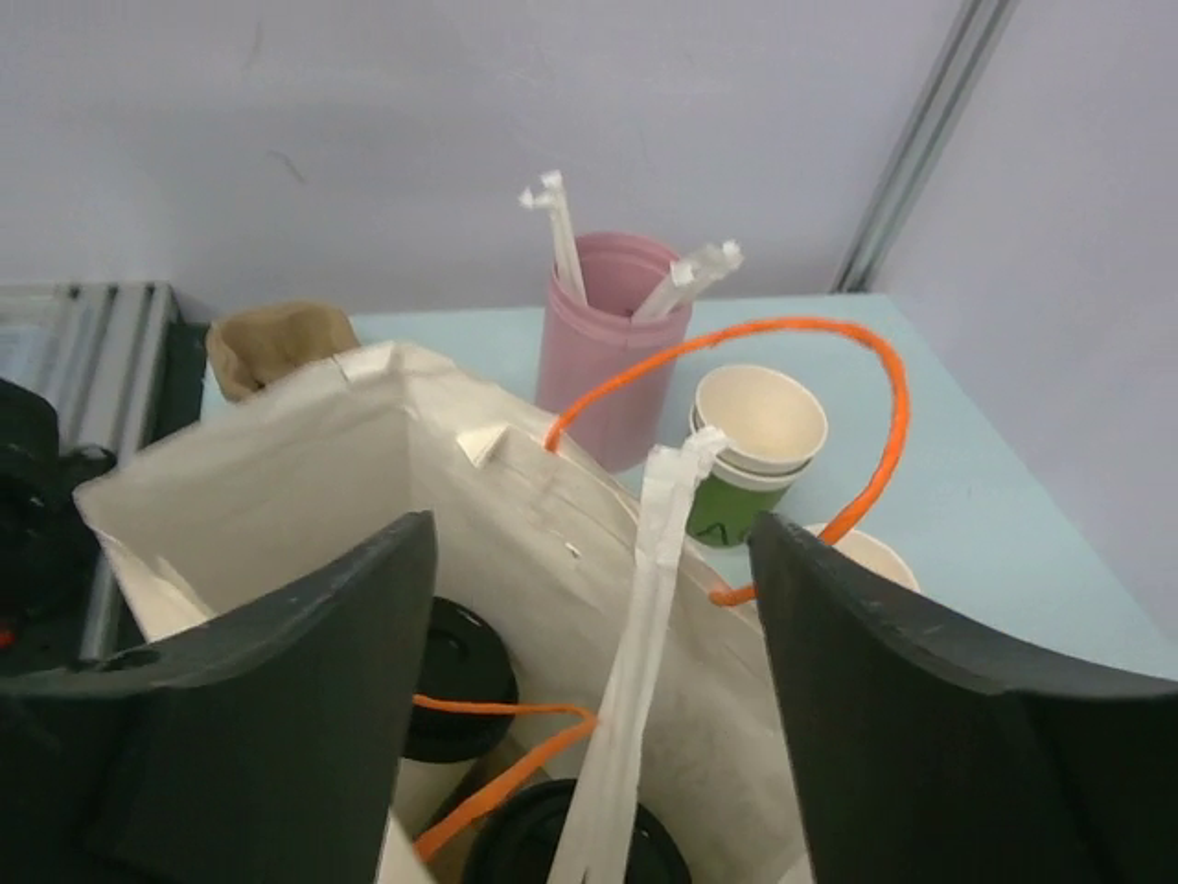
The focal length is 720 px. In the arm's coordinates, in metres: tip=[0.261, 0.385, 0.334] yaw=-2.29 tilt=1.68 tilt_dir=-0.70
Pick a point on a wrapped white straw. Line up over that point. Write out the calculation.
Wrapped white straw: at (645, 665)
Where the gripper would land: (524, 812)
Gap right in the picture ≈ 0.029 m
Gap up in the picture ≈ 0.014 m
Picture right, in the arm's axes = (cos(yaw), sin(yaw)) = (cos(-2.29), sin(-2.29)) = (-0.659, -0.752)
Picture up, in the arm's axes = (-sin(yaw), cos(yaw)) = (0.752, -0.659)
Move = gap right * picture right + gap up * picture up = 0.029 * (-0.659, -0.752) + 0.014 * (0.752, -0.659) = (-0.009, -0.031) m
New position = tip + move = (0.261, 0.385) + (-0.009, -0.031) = (0.252, 0.354) m
Length of the move = sqrt((-0.009)^2 + (-0.031)^2) = 0.032 m
Already lined up (within 0.02 m)? 0.032 >= 0.02, so no
